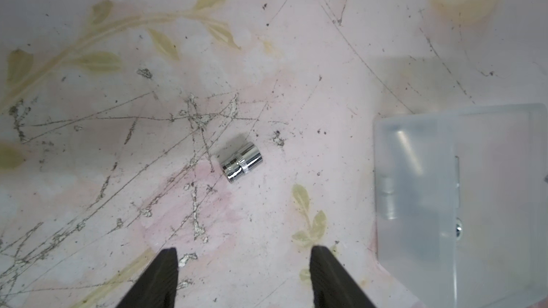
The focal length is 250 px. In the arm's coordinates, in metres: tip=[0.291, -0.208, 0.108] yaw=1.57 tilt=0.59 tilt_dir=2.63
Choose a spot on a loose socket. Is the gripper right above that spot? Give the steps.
Loose socket: pixel (242, 162)
Spot straight below the gripper: (205, 200)
Offset right in the image: about 0.023 m
Offset up in the image: about 0.028 m
Image right, in the arm's axes = (cos(yaw), sin(yaw)) = (cos(1.57), sin(1.57)) = (0.001, 1.000)
Image up, in the arm's axes = (-sin(yaw), cos(yaw)) = (-1.000, 0.001)
Move = offset right * image right + offset up * image up = 0.023 * (0.001, 1.000) + 0.028 * (-1.000, 0.001) = (-0.028, 0.023) m
Goal = tip + move = (0.291, -0.208) + (-0.028, 0.023) = (0.263, -0.185) m
Length of the move = sqrt((-0.028)^2 + 0.023^2) = 0.036 m
Lined up (within 0.02 m)? 0.036 >= 0.02, so no
